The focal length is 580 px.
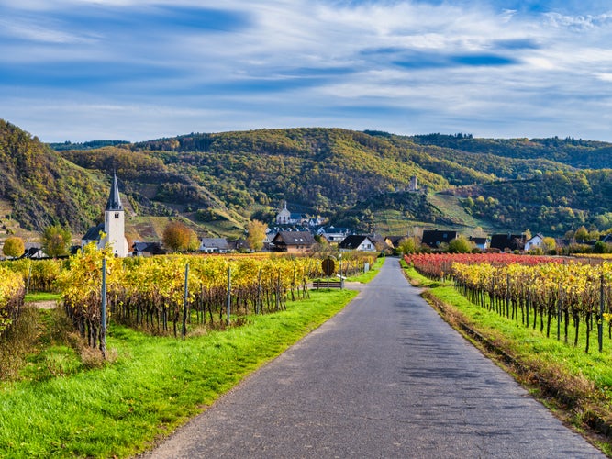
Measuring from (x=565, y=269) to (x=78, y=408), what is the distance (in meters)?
20.7

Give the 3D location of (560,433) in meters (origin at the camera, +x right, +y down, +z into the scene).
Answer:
(3.39, 2.72, 7.77)

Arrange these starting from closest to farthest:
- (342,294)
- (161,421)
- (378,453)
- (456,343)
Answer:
(378,453), (161,421), (456,343), (342,294)

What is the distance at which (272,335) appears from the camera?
16.9 metres

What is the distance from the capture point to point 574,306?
838 inches

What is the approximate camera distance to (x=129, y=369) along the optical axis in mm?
10414

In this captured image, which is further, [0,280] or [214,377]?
[0,280]

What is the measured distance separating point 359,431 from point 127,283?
15201 mm

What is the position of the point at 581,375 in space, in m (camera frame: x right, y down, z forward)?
(4.85, 2.58, 10.24)

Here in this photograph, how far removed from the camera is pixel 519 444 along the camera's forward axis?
7223mm

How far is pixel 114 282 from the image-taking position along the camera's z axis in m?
16.2

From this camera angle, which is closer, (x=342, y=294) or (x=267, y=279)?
(x=267, y=279)

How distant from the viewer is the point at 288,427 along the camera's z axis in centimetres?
777

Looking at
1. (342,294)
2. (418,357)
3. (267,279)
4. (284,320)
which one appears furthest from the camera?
(342,294)

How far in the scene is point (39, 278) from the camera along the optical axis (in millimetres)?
40625

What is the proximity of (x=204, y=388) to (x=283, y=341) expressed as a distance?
6.10 meters

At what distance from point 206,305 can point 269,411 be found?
19406mm

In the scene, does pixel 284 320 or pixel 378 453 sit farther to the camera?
pixel 284 320

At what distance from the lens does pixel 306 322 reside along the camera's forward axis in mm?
21016

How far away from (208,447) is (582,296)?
56.7 feet

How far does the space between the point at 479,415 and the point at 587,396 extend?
6.58 ft

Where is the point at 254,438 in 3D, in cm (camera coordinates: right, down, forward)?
(-65, 262, 730)

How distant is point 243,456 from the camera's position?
6.64 m
